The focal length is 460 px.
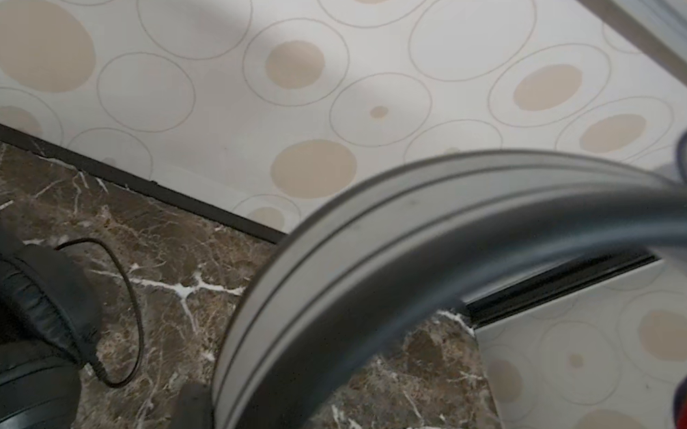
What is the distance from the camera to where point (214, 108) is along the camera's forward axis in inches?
18.43

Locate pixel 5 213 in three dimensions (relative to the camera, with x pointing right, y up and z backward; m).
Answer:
(-0.317, -0.003, -0.372)

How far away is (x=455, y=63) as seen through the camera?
46.8cm

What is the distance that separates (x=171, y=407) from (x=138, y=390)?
0.03 metres

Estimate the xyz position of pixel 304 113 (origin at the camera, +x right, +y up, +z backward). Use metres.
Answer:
(-0.044, 0.102, -0.494)

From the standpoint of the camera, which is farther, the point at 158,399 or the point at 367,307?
the point at 158,399

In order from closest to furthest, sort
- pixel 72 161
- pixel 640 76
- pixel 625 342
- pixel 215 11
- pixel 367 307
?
pixel 367 307 → pixel 215 11 → pixel 72 161 → pixel 640 76 → pixel 625 342

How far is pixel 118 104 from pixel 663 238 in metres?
0.47

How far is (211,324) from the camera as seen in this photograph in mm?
486

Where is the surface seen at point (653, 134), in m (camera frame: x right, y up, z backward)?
(0.314, 0.087, -0.585)

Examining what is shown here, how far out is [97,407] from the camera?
0.37 meters

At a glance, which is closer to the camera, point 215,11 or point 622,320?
point 215,11

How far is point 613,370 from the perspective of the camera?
74.7 cm

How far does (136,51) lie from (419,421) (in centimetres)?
52.8

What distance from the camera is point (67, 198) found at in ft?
1.39

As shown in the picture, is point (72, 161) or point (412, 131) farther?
point (412, 131)

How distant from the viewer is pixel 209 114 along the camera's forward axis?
1.554 ft

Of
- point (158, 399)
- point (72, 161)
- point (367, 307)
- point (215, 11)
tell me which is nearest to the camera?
point (367, 307)

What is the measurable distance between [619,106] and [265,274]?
1.810 ft

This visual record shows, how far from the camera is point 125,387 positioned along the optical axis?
39.7cm

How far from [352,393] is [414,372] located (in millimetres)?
120

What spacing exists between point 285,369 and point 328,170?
0.52 meters

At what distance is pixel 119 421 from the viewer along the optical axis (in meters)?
0.38
